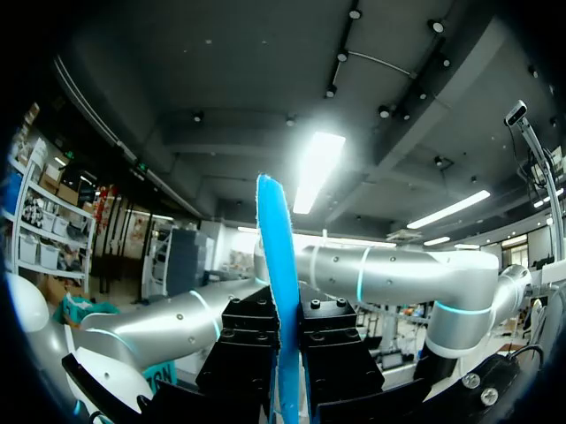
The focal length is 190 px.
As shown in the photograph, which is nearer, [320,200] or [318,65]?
[318,65]

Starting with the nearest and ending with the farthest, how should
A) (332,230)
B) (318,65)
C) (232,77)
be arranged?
1. (318,65)
2. (232,77)
3. (332,230)

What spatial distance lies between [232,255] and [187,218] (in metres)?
1.561

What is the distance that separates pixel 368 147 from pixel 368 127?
1.267ft

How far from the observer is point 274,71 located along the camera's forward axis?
4.610 ft

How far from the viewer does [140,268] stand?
11.092 ft

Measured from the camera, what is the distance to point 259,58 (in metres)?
1.252

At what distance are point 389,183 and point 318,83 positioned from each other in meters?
1.915

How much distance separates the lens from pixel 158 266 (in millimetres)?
3360

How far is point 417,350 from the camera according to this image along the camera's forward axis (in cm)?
129.0

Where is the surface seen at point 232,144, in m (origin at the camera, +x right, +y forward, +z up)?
(-0.739, 2.250, 0.958)

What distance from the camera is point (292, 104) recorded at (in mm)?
1822

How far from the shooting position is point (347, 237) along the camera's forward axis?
4.454 meters

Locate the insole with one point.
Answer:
(279,256)

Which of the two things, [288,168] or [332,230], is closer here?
[288,168]

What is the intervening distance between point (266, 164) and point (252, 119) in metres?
0.935

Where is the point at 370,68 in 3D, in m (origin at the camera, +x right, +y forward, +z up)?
(0.743, 1.158, 1.342)

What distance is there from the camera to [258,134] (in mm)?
2312
